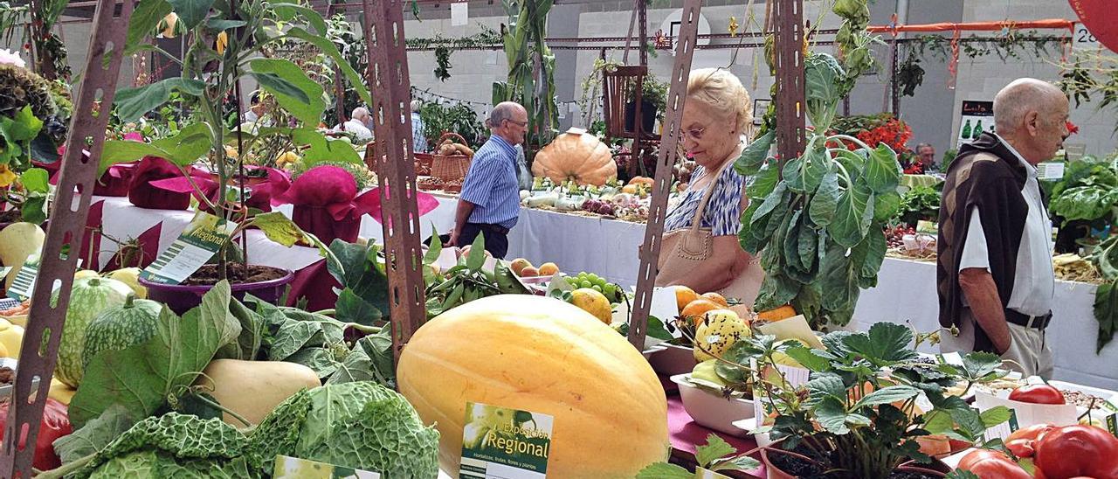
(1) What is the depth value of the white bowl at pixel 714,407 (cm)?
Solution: 258.1 centimetres
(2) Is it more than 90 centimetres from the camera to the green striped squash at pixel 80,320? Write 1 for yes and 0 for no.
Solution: 1
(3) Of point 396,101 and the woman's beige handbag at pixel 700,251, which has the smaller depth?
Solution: Point 396,101
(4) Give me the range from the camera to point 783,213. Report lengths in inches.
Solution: 122.0 inches
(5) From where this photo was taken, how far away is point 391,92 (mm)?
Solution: 2255 millimetres
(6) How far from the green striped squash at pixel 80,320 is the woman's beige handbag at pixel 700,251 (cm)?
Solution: 238.2 centimetres
